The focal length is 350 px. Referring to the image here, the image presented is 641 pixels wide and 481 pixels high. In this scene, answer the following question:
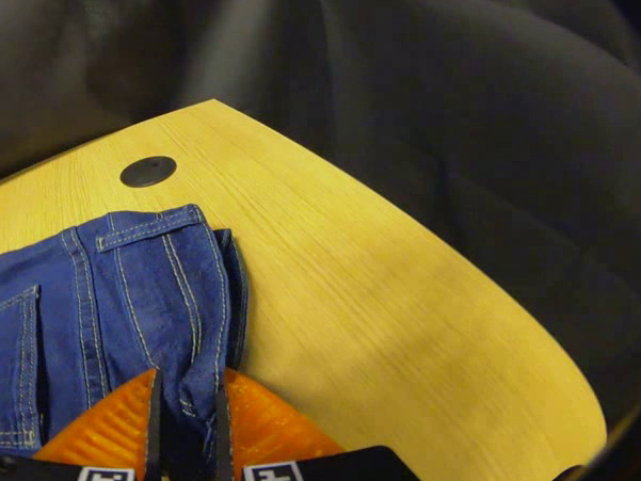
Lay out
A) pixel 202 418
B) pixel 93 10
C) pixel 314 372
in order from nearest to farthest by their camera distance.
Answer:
pixel 202 418 → pixel 314 372 → pixel 93 10

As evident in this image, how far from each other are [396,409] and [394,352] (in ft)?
0.106

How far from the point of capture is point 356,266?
0.652 ft

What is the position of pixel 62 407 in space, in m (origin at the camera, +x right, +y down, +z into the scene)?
(-0.101, 0.087, 0.099)

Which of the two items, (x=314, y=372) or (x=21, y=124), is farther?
(x=21, y=124)

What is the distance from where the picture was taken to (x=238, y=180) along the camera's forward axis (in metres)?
0.257

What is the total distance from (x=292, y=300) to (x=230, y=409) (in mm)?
84

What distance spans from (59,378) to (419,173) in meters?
0.539

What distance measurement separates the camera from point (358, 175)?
1.920ft

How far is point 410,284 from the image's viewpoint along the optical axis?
0.627ft

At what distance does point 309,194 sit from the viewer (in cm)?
24.6

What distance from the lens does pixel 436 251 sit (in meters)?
0.211

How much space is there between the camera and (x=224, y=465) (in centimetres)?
6.9

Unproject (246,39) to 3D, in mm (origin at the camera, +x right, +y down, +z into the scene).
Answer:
(-72, -304, 381)

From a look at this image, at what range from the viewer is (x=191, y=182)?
9.99 inches

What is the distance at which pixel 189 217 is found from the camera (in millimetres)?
182

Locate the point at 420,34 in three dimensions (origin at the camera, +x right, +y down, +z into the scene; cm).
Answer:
(17.5, -30.8, 38.7)

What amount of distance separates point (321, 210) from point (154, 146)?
196mm

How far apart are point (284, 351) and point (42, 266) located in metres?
0.153

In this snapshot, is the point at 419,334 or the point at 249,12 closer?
the point at 419,334

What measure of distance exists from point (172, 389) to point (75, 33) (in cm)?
37.9

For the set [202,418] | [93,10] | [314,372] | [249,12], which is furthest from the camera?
[249,12]

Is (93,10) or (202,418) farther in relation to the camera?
(93,10)
